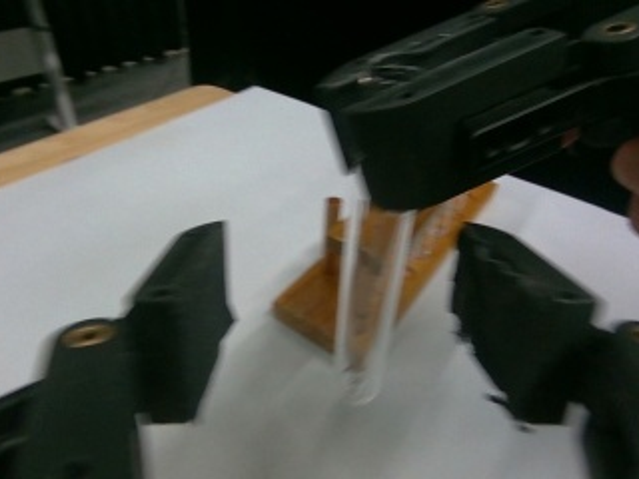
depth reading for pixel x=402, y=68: 9.5 centimetres
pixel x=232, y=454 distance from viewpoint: 20.9 centimetres
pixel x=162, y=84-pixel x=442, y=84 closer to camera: pixel x=442, y=84
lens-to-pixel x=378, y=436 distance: 22.4 centimetres
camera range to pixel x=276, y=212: 36.5 centimetres
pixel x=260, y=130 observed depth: 48.0 centimetres
